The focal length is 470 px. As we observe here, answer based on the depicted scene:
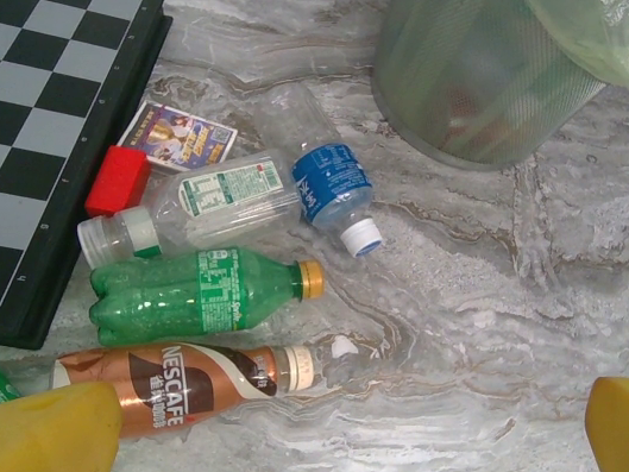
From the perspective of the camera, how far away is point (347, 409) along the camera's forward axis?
35.9 cm

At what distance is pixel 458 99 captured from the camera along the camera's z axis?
0.400 metres

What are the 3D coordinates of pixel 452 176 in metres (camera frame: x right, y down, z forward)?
(0.143, -0.062, 0.475)

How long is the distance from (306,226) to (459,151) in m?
0.173

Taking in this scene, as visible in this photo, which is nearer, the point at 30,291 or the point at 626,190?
the point at 30,291

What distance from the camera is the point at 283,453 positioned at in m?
0.339

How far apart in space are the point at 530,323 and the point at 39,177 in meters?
0.425

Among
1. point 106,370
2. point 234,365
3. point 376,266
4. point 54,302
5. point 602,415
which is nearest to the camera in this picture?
point 602,415

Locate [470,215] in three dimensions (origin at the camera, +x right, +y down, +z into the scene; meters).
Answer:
(0.156, -0.020, 0.457)

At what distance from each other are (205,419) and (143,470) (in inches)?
2.27

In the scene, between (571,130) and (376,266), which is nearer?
(376,266)

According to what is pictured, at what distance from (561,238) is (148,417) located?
1.344ft

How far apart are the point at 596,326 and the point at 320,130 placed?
0.317 meters

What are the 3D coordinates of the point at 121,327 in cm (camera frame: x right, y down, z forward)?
(-12.6, 6.0, 31.5)

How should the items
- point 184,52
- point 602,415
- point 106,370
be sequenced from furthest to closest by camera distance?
point 184,52 → point 106,370 → point 602,415

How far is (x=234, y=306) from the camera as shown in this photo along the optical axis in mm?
326

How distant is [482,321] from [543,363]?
0.213 ft

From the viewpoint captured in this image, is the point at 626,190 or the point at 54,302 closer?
the point at 54,302

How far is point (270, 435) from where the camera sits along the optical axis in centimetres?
34.3

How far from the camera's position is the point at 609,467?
0.083m

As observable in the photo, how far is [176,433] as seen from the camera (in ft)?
1.099

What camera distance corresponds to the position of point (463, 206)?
0.460 m

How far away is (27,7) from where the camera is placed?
428mm
